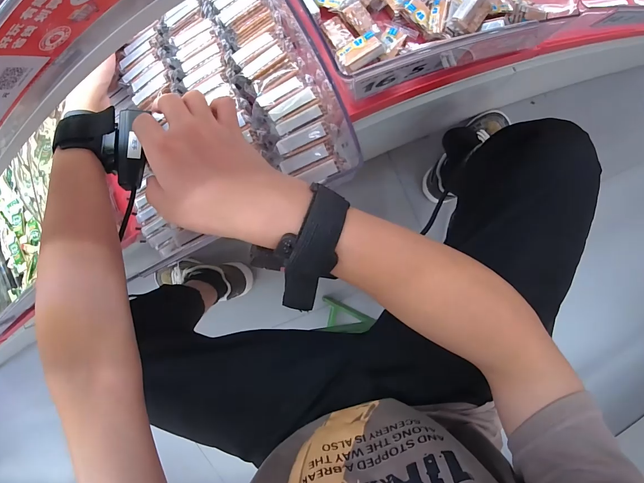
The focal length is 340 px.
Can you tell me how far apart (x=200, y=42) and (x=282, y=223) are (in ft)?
0.704

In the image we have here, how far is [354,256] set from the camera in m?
0.205

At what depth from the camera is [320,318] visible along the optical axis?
75.3 centimetres

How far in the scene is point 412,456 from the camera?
22.6 centimetres

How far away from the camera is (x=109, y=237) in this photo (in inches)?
8.48

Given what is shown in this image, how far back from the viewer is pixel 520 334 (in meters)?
0.206

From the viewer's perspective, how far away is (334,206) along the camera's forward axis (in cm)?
20.5

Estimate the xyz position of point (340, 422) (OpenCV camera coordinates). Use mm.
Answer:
(19, 172, 297)

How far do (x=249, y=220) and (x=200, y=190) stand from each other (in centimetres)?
3.6

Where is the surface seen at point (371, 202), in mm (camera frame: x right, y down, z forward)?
(101, -80, 701)

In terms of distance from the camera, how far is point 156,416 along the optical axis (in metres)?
0.350

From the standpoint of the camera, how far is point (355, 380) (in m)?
0.354

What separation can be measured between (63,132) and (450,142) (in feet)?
1.743

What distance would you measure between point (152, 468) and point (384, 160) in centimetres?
67.6

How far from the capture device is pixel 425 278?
0.680 ft

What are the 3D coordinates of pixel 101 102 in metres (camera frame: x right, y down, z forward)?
(-0.192, -0.128, 0.240)
